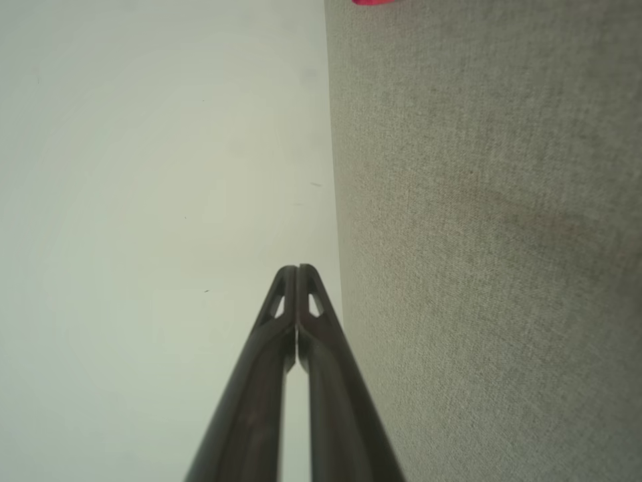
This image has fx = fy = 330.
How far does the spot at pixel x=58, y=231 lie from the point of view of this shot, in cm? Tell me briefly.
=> The distance between the lens and the spot at pixel x=58, y=231 is 39.9 centimeters.
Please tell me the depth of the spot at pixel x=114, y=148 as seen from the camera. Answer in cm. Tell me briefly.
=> The spot at pixel x=114, y=148 lies at roughly 38.5 centimeters from the camera.
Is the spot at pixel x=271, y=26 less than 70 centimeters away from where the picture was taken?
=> Yes
